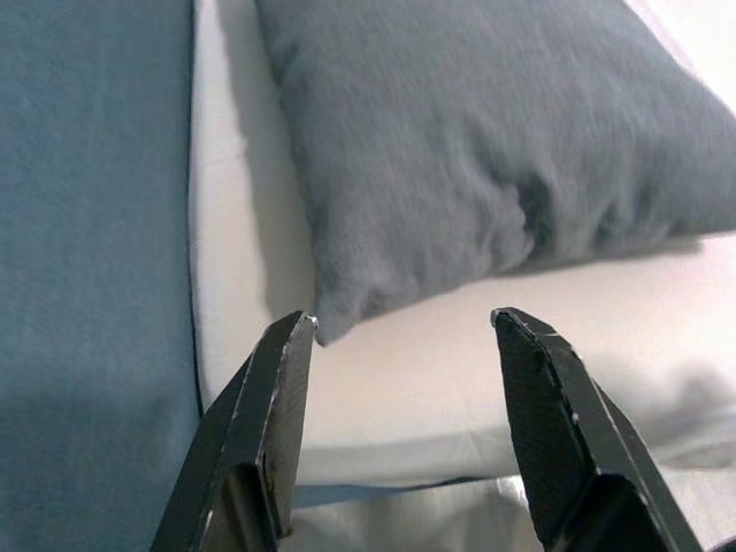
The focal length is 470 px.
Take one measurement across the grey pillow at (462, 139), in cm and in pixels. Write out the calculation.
Actual span ≈ 21.4 cm
Edges: (299, 170), (709, 93)
Span in the image = √((709 − 299)² + (170 − 93)²) = 417 px
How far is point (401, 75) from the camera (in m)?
0.228
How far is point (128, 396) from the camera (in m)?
0.209
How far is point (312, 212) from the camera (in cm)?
23.4
